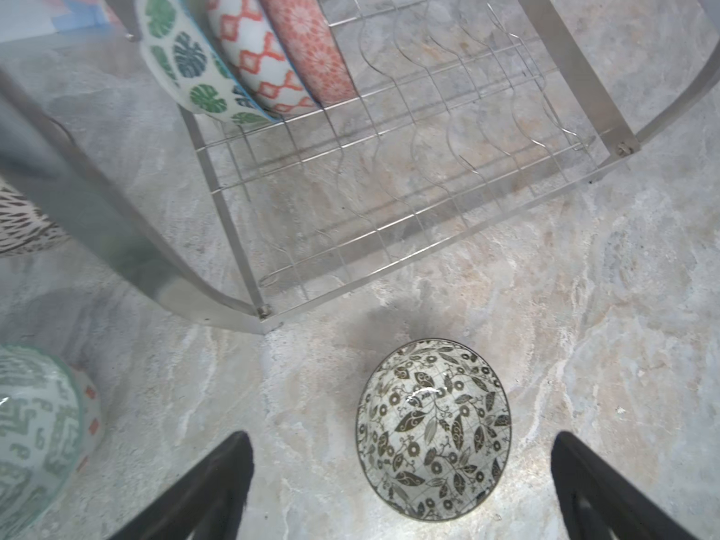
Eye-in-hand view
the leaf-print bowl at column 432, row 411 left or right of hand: right
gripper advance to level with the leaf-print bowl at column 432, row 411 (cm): 13.7
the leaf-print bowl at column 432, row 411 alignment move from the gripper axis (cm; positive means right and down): (2.7, 14.7)
